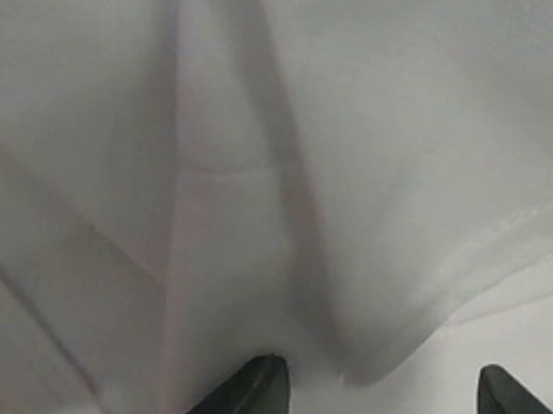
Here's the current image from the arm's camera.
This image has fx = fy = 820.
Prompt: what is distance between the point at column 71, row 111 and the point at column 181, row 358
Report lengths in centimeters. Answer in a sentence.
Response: Between the point at column 71, row 111 and the point at column 181, row 358, the distance is 4.7 cm.

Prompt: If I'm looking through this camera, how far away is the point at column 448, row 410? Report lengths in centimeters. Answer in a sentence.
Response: The point at column 448, row 410 has a depth from the camera of 18.3 cm.

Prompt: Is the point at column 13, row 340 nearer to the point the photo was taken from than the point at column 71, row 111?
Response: No.

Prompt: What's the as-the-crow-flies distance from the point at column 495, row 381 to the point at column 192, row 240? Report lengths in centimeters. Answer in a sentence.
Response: The distance separating the point at column 495, row 381 and the point at column 192, row 240 is roughly 5.3 cm.

